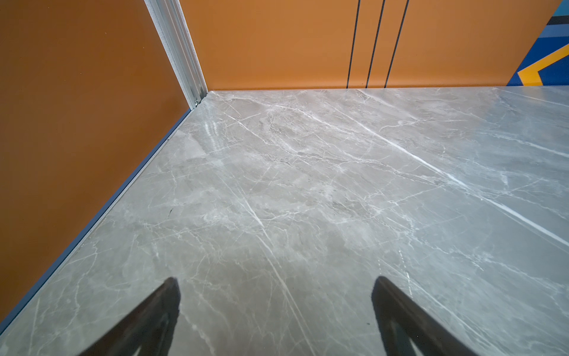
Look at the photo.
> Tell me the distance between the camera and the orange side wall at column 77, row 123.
0.257 m
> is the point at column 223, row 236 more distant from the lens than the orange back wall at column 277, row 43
no
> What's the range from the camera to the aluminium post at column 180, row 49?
0.404 m
